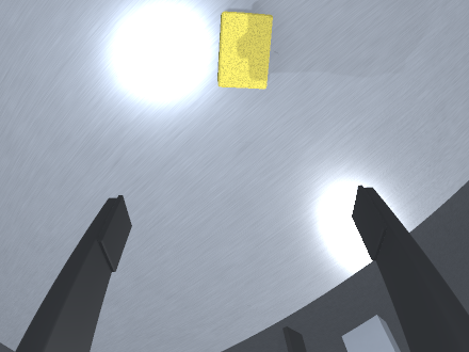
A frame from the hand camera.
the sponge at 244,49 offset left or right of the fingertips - Right: 1.1 centimetres
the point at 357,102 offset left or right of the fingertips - Right: 17.9 centimetres
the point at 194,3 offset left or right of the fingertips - Left: 5.0 centimetres
